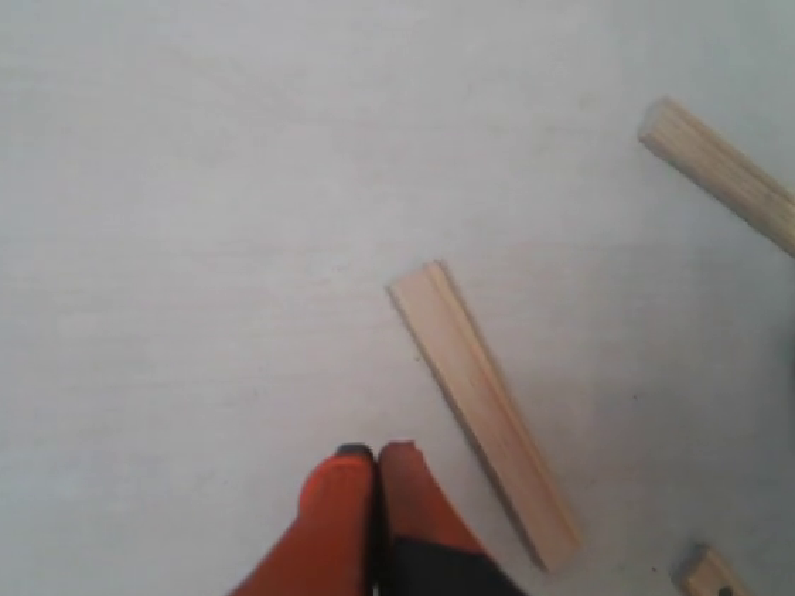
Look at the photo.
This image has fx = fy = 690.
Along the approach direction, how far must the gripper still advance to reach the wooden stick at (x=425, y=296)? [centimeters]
11.1 centimeters
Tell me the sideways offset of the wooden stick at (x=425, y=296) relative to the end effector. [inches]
Right: 0.6 inches
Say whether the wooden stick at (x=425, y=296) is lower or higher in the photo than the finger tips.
Higher
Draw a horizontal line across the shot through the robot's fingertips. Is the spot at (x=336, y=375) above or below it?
Above
